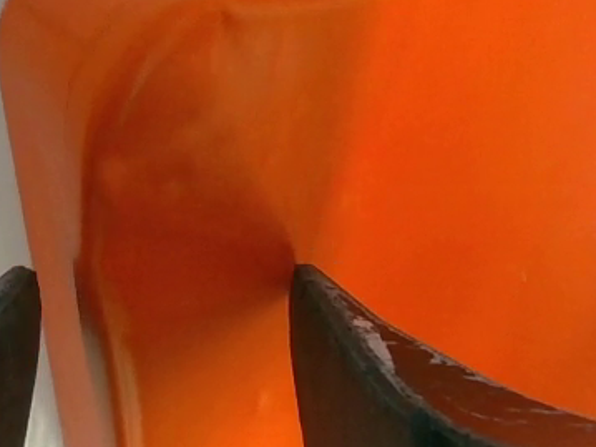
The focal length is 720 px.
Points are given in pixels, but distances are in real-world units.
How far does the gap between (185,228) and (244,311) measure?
0.024m

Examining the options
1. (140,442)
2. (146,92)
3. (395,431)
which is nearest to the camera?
(395,431)

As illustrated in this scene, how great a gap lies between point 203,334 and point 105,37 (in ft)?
0.191

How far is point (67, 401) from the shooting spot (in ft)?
0.575

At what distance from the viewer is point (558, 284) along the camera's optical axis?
0.199 metres

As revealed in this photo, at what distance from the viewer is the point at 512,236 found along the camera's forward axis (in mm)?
180

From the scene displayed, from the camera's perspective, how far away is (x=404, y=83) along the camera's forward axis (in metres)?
0.140

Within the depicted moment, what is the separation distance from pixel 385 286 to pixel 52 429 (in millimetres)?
112

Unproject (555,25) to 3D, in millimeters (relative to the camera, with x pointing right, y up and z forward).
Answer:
(52, 41, 157)

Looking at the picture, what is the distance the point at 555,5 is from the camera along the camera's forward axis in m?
0.154

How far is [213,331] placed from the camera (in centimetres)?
13.7

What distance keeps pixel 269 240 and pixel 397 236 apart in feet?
0.108

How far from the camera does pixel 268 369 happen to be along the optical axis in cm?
15.0

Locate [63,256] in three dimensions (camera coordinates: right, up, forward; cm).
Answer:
(-4.5, -0.7, 13.3)

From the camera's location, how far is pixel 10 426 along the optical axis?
11.4cm

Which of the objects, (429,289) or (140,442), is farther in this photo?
(429,289)

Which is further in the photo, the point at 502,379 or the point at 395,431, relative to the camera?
the point at 502,379

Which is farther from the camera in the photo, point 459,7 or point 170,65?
point 459,7

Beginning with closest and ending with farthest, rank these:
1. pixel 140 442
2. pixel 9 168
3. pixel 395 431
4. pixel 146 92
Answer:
pixel 395 431 → pixel 146 92 → pixel 140 442 → pixel 9 168

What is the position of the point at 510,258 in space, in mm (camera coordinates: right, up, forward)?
(49, -8, 183)

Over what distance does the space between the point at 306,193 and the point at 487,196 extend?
0.165 feet

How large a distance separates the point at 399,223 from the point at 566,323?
7.9 centimetres

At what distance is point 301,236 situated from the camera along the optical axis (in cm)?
14.1
